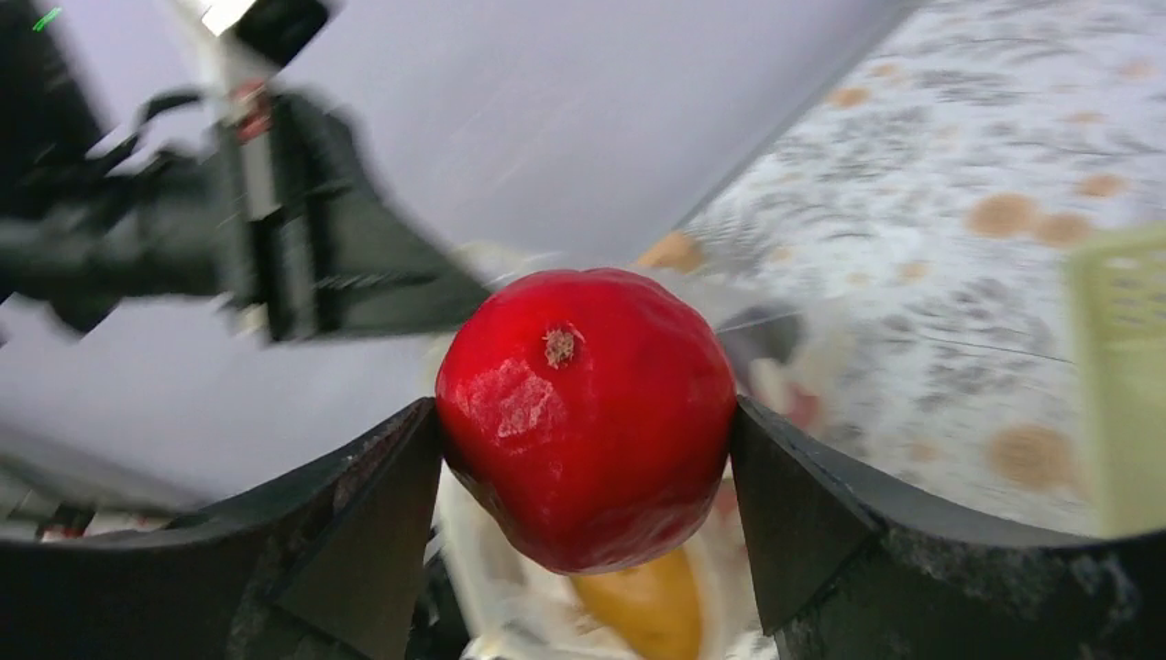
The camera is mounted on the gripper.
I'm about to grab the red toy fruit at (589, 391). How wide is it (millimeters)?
about 62 mm
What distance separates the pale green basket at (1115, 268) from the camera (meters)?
about 0.292 m
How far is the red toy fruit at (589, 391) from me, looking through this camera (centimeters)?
about 11.5 cm
